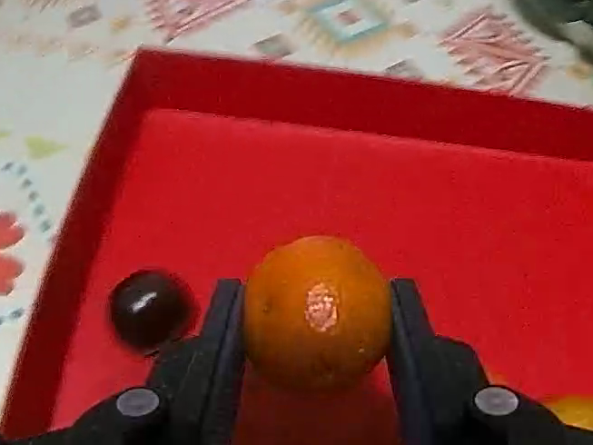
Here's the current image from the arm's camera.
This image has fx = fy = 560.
Input: Work out how far the orange fruit at (316, 301) is from the camera's viewpoint.
A. 95 mm B. 200 mm C. 45 mm
Output: A
Input: Set the gripper width for the orange fruit at (316, 301): how wide is it?
A. 50 mm B. 27 mm C. 93 mm D. 15 mm
Output: B
